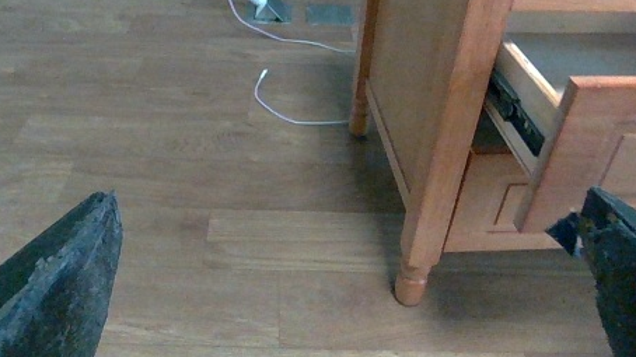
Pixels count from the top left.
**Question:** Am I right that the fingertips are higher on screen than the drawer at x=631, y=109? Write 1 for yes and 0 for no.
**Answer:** 0

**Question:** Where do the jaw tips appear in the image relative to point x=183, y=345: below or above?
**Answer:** above

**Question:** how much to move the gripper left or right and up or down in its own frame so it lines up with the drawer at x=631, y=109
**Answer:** 23.1 cm right, then 12.7 cm down

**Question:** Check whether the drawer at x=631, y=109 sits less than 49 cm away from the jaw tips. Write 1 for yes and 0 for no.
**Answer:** 1

